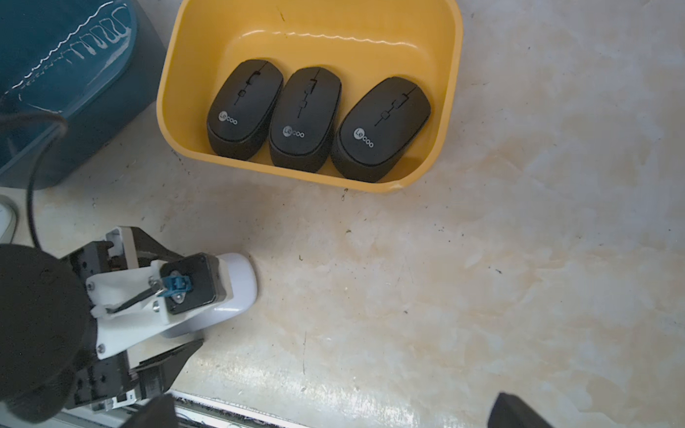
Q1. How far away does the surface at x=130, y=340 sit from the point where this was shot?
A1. 19.2 centimetres

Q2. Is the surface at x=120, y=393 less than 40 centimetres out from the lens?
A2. Yes

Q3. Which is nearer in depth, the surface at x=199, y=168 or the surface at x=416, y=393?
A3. The surface at x=416, y=393

